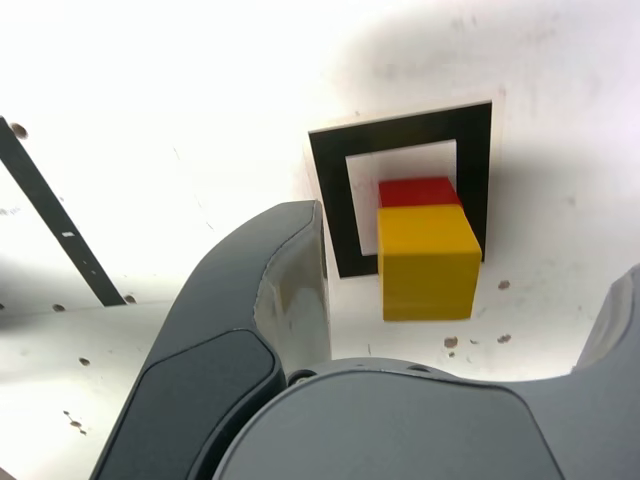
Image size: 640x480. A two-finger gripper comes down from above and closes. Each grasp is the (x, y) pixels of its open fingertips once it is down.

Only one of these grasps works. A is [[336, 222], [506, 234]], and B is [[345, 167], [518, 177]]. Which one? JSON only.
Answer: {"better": "A", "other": "misses"}

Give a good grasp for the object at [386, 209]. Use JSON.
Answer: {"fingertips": [[356, 252], [483, 247]]}

